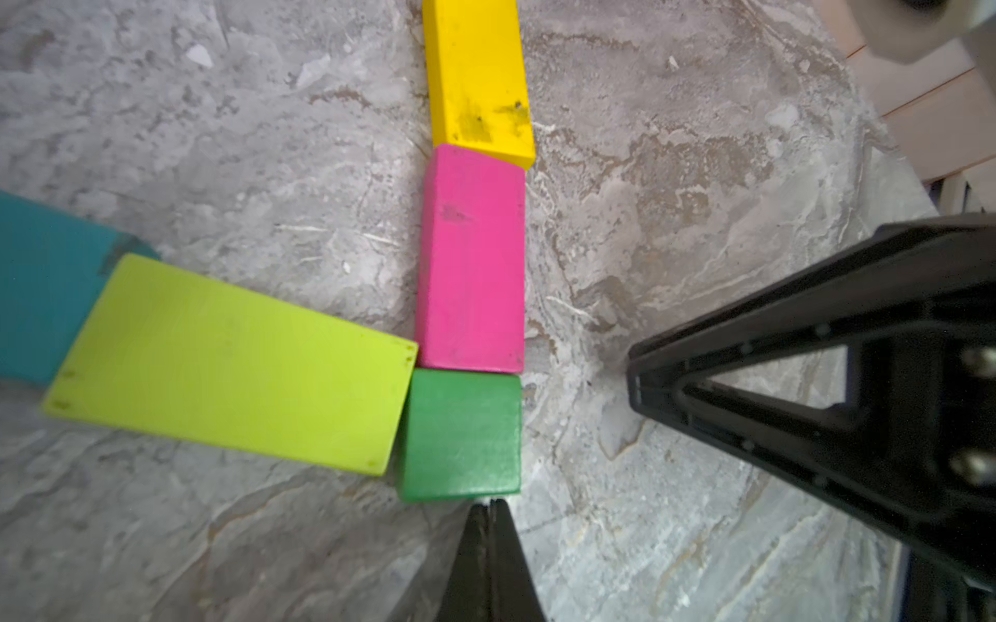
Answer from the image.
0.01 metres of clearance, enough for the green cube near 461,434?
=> No
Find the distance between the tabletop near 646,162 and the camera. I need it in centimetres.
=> About 15.2 centimetres from the camera.
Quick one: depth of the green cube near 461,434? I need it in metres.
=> The camera is 0.085 metres from the green cube near 461,434.
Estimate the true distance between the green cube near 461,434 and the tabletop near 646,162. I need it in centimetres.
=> roughly 13.5 centimetres
